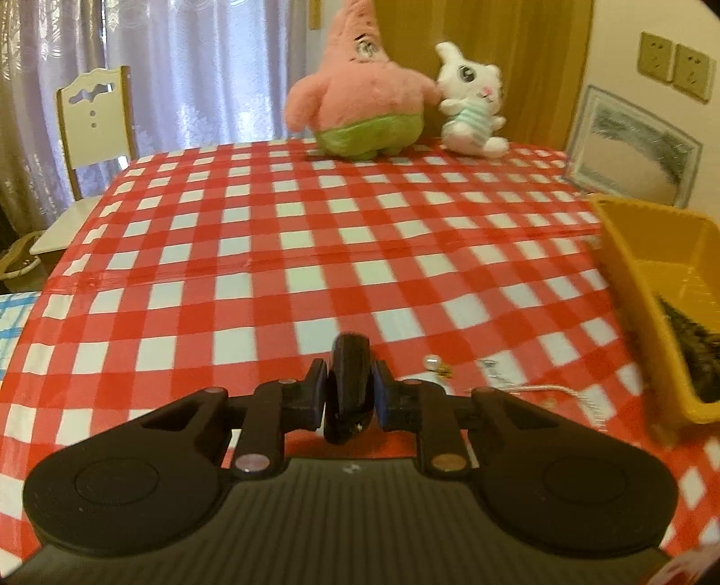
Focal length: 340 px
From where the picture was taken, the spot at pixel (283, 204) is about 13 inches away.
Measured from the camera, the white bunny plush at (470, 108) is 16 inches away.
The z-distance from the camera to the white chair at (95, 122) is 35 inches.
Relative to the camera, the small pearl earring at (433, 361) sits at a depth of 8 inches.
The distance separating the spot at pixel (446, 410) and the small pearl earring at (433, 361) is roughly 4 inches.
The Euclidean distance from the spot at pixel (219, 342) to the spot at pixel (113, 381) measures 3 inches.
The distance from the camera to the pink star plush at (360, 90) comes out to 14 inches.
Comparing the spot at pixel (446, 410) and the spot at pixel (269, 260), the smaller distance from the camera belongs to the spot at pixel (446, 410).
